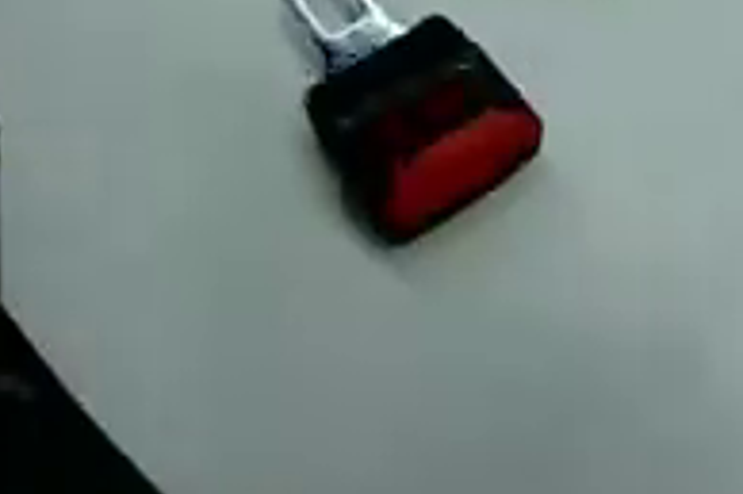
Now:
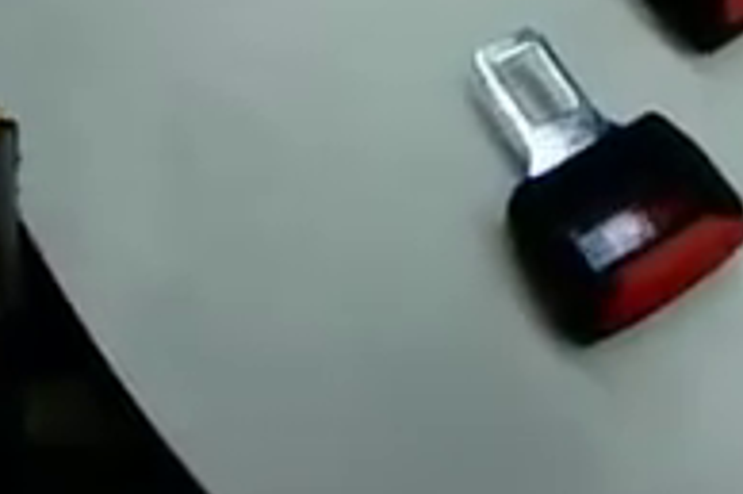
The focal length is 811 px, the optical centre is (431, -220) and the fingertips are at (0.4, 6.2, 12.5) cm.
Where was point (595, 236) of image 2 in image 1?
[383, 134]
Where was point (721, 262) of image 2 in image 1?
[524, 159]
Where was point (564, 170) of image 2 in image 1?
[354, 75]
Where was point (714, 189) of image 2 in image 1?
[495, 85]
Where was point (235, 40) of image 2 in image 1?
out of view
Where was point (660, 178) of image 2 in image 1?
[447, 77]
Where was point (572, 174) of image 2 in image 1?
[363, 78]
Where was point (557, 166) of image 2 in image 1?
[346, 71]
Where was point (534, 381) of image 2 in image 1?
[348, 278]
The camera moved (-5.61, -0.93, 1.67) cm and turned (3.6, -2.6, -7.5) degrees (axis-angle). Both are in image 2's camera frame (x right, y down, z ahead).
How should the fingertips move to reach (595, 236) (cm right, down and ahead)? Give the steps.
Match in image 1: (383, 134)
Lens distortion: too large to triangulate
Depth by eye ≈ 16.7 cm
Right of the camera ≈ 3.9 cm
Down from the camera ≈ 10.8 cm
Offset = (right, down, depth) - fingertips = (3.9, 10.8, 16.7) - (0.4, 6.2, 12.5) = (3.5, 4.6, 4.2) cm
Is that point where the fingertips would close? no
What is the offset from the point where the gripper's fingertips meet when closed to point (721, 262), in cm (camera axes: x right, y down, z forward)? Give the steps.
Match in image 1: (524, 159)
Lens distortion: too large to triangulate
Depth by eye ≈ 16.7 cm
Right of the camera ≈ 7.2 cm
Down from the camera ≈ 12.0 cm
Offset = (right, down, depth) - fingertips = (7.2, 12.0, 16.7) - (0.4, 6.2, 12.5) = (6.8, 5.8, 4.2) cm
Is that point where the fingertips would close? no
